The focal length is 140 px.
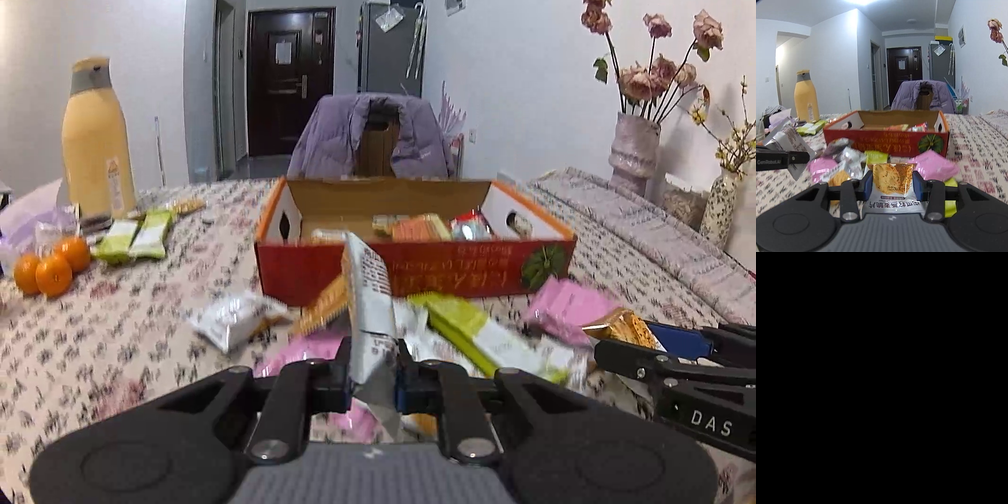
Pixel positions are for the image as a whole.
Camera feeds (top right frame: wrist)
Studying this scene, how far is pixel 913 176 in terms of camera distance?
117 mm

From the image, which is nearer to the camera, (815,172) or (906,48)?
(815,172)

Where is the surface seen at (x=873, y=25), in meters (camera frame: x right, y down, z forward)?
(-0.296, -2.918, 3.439)

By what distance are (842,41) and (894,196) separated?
3.344 metres

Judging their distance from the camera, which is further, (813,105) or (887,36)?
(887,36)

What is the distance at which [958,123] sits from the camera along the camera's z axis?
582 millimetres

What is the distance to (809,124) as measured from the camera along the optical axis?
650 mm

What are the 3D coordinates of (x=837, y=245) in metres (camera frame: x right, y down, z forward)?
(-0.016, 0.040, 0.035)

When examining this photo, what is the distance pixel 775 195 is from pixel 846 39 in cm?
322.6

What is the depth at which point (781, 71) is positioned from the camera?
10.933 feet

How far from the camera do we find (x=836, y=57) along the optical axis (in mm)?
2835

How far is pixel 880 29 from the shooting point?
12.968 ft

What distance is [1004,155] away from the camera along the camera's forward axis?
286 millimetres

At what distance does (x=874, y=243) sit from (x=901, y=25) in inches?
189.45

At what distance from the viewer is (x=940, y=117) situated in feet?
1.478

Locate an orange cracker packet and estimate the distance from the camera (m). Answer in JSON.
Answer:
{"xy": [893, 179], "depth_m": 0.124}

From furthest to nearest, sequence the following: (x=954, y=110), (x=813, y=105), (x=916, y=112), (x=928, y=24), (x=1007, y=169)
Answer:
(x=928, y=24) → (x=954, y=110) → (x=813, y=105) → (x=916, y=112) → (x=1007, y=169)

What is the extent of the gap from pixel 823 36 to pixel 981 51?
321.2 cm
